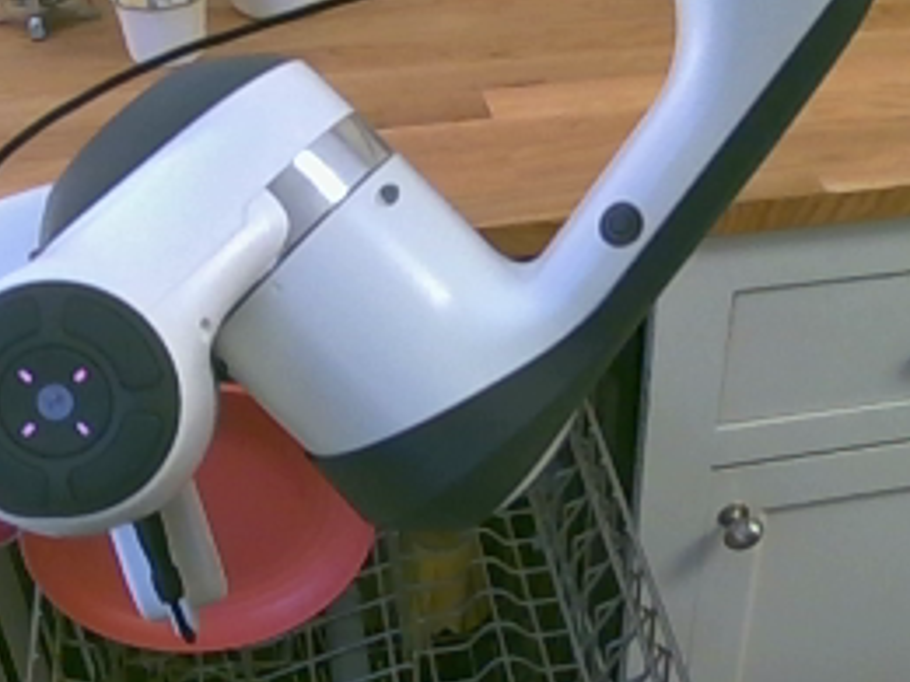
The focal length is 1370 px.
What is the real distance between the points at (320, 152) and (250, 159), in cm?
2.4
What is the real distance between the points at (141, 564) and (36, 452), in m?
0.167
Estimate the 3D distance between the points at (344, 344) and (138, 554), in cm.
16.6
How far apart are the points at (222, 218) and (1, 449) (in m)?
0.095
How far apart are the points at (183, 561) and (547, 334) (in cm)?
21.0
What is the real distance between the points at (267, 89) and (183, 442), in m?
0.119
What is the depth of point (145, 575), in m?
0.549
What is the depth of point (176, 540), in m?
0.566
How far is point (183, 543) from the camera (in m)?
0.567
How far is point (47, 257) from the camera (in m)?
0.399
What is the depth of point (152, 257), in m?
0.403
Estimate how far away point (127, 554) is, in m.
0.562
